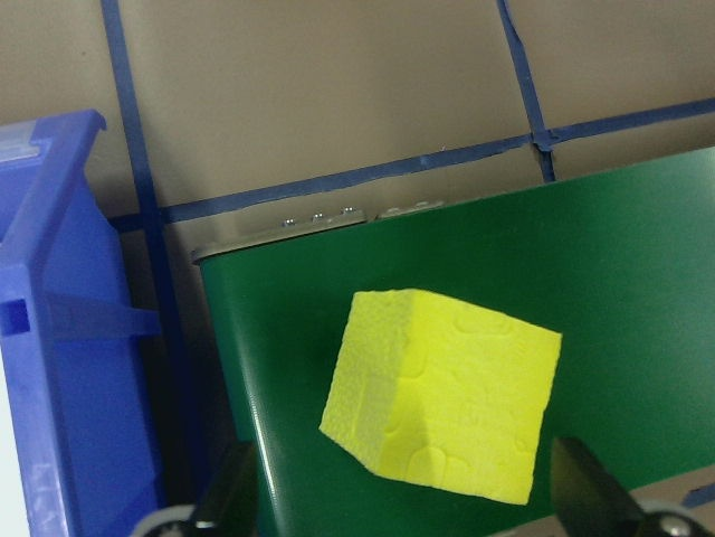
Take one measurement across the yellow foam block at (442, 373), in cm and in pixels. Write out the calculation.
Real span ~ 5.9 cm
Edge pixels: (420, 483), (458, 300)
Span in the image = sqrt((458 - 420)**2 + (483 - 300)**2) = 187 px
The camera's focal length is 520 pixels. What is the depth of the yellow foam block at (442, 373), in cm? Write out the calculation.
Distance = focal length * real span / span in the image = 520 * 5.9 / 187 = 16.4 cm
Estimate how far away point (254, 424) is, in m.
0.224
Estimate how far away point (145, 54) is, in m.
0.313
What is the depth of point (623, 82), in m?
0.339
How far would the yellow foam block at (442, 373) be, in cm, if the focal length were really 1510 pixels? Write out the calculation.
Distance = focal length * real span / span in the image = 1510 * 5.9 / 187 = 47.6 cm
